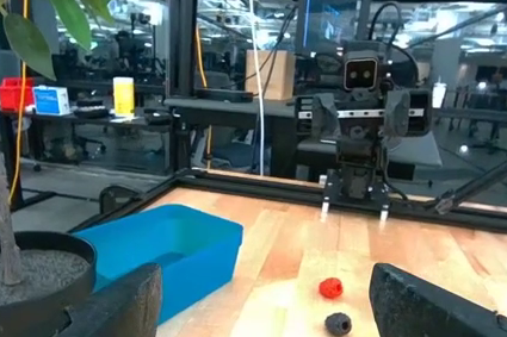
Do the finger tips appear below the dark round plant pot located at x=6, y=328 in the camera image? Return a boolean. False
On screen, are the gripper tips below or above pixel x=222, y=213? Below
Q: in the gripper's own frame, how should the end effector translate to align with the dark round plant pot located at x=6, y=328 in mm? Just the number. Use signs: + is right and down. -153, 94
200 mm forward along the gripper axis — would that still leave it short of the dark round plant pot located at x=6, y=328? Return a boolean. False
